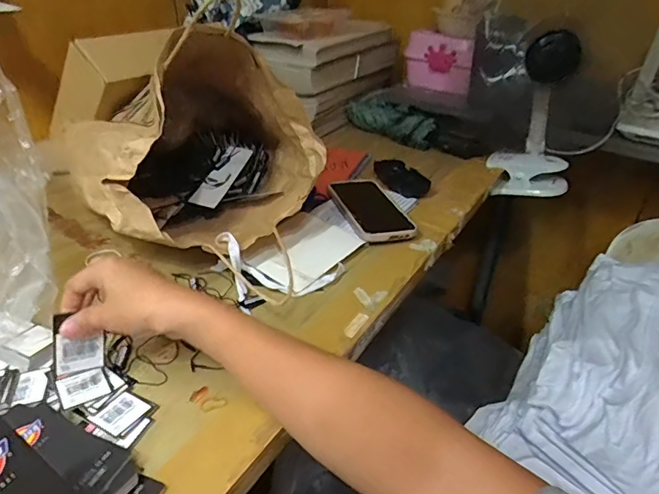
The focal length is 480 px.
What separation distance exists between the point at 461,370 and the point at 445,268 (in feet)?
0.875

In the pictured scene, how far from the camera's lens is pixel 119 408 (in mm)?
378

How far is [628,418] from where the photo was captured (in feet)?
1.944

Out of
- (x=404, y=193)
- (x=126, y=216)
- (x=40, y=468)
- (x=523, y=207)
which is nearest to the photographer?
(x=40, y=468)

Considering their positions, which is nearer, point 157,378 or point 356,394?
point 356,394

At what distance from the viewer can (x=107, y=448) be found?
337 mm

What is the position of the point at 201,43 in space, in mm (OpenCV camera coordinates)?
(-172, -273, 641)

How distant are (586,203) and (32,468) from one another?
3.241 ft

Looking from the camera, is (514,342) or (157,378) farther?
(514,342)

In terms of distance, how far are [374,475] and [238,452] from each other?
0.365ft

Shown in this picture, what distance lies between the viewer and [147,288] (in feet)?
1.099

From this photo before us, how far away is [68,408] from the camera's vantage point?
0.369m

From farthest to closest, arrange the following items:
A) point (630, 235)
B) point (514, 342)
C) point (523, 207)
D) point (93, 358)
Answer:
point (514, 342), point (523, 207), point (630, 235), point (93, 358)

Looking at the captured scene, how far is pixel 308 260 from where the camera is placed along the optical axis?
1.827 ft

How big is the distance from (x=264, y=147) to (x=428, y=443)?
508 millimetres

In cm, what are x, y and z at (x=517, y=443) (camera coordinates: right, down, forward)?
(26.4, 27.7, 66.8)

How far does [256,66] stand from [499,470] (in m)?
0.442

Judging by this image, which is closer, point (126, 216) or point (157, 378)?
point (157, 378)

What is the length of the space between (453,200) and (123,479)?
1.877 feet

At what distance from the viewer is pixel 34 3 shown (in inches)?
27.34

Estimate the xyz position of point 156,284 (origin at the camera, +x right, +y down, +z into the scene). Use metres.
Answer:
(-0.123, 0.027, 0.340)

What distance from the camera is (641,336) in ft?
2.226

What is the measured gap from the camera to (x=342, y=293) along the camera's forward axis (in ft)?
1.701
